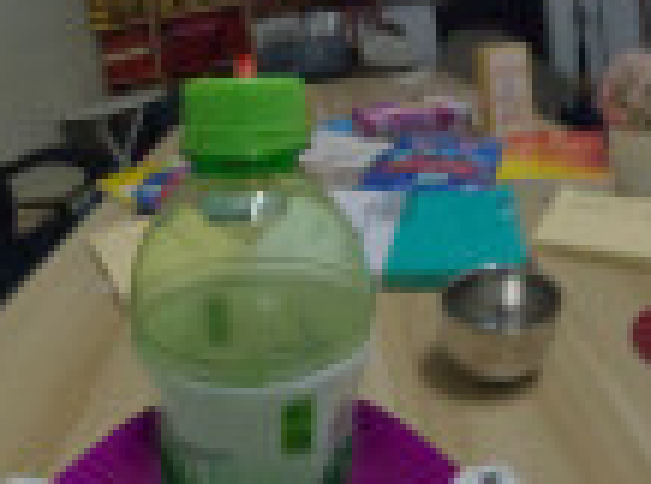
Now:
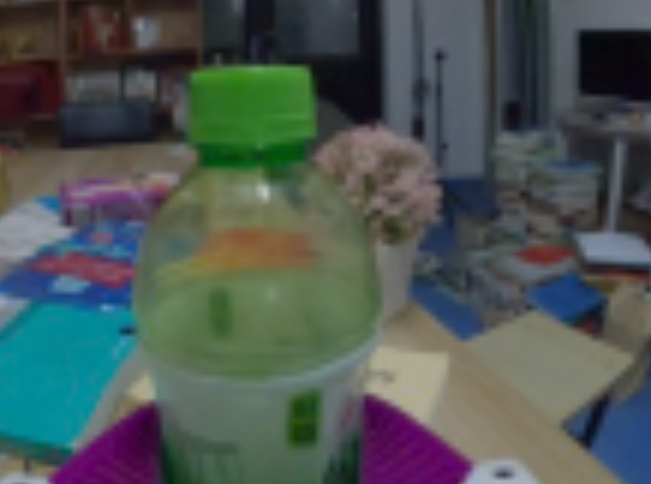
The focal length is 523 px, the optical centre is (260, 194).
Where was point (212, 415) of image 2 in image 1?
moved
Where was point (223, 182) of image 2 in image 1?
moved
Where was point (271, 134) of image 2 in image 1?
moved
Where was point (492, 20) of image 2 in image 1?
out of view
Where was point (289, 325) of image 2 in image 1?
moved
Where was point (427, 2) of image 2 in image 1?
out of view
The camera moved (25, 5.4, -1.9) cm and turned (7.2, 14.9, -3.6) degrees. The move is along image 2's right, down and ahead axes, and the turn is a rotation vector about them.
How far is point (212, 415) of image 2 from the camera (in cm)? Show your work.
Same point in image 1: it moved, so can't triangulate
Depth by eye ≈ 9.5 cm
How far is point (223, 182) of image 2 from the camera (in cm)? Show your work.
Same point in image 1: it moved, so can't triangulate
Depth by eye ≈ 9.8 cm
